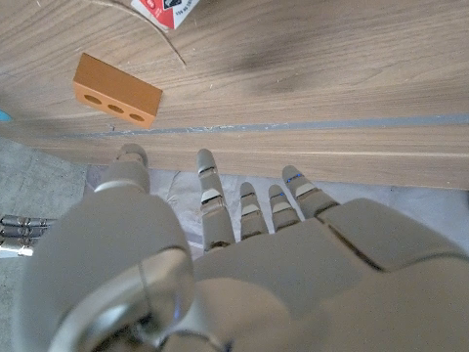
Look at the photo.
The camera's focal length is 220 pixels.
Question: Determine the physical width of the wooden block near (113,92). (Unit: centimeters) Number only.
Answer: 6

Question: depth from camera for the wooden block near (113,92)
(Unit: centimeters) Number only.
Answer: 28

